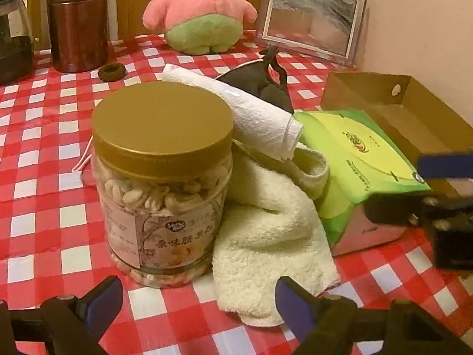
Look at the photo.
Of the jar @ <161, 138> and the cream towel @ <272, 234>, the more distant from the viewpoint is the cream towel.
The black face mask @ <250, 77> appears at a camera distance of 26.6 cm.
The green tissue box @ <364, 160> has a depth from the camera of 25.0 cm.
The real-world width of the jar @ <161, 138> is close to 8.5 cm.
